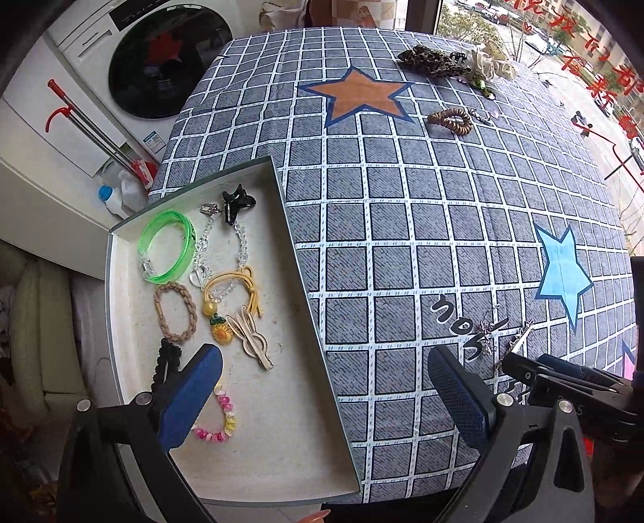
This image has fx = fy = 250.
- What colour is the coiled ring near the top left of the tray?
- The coiled ring is bright green.
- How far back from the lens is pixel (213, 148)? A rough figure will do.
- 10 inches.
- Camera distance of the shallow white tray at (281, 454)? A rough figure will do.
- 7 inches from the camera.
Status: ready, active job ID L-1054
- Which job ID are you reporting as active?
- Job ID L-1054.
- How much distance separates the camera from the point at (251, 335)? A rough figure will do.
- I'd say 7 inches.
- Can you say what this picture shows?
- It shows gripper jaws over a grid-patterned tablecloth with a tray of bracelets and hair accessories, in a room with a washing machine.
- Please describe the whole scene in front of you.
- A shallow tray holding bracelets, hair ties and clips sits on a table covered with a dark cloth with a white grid pattern. Star shapes decorate the cloth, and a few more small accessories lie on it, with gripper jaws reaching in from the bottom of the view. A front-loading washing machine stands in the background, near a window with red decorations.
